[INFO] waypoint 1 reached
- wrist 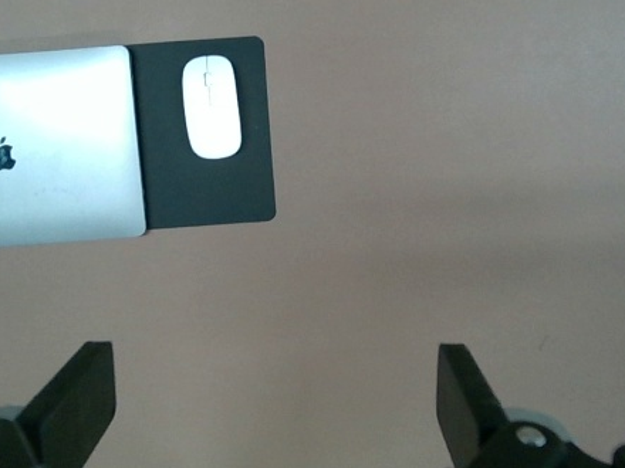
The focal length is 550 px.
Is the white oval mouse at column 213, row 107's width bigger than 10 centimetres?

No.

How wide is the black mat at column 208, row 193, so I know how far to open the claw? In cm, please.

14.5 centimetres.

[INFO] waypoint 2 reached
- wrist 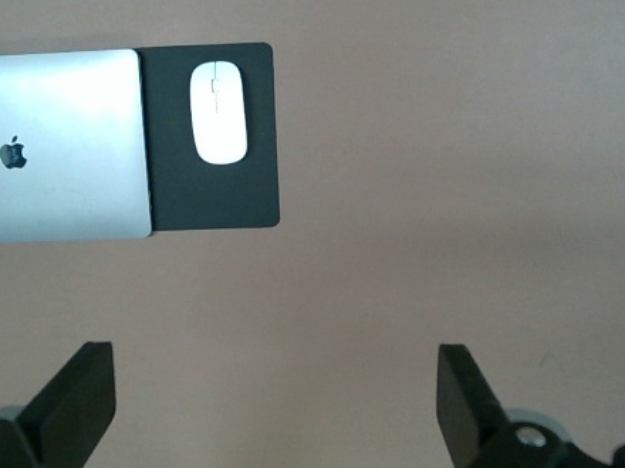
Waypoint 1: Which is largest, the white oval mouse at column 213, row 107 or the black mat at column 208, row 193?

The black mat.

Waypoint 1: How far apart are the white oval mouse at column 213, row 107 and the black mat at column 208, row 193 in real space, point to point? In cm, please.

9.7 centimetres.

